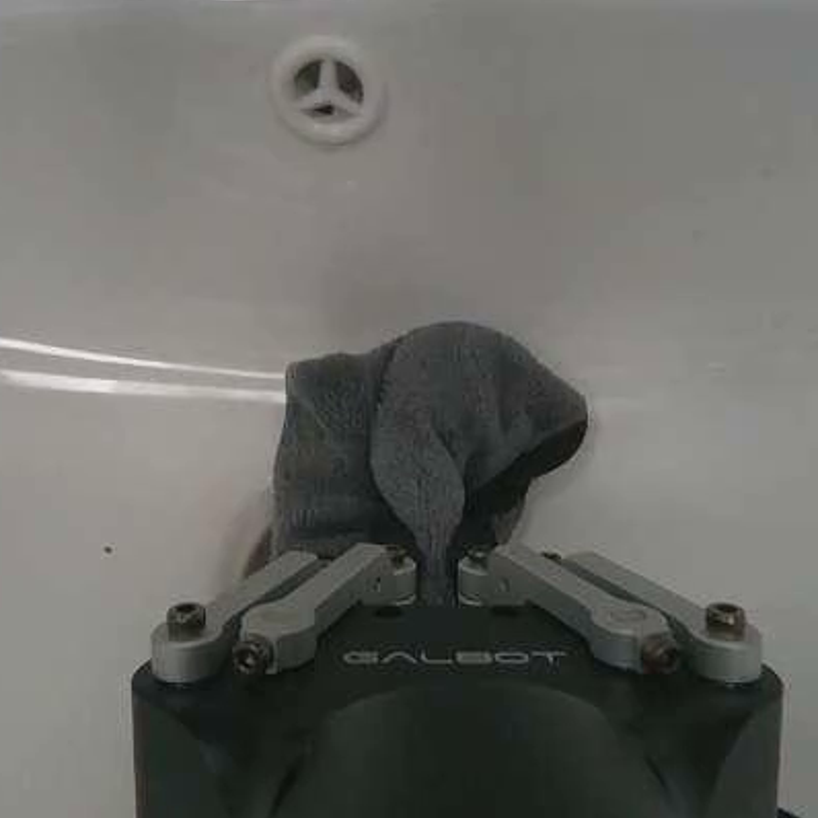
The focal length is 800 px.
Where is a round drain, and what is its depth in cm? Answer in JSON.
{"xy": [325, 87], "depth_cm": 20.2}
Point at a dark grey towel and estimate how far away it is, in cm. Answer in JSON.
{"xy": [418, 442], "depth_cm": 18.8}
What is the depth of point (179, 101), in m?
0.21
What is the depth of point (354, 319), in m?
0.24
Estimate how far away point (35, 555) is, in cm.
23.7
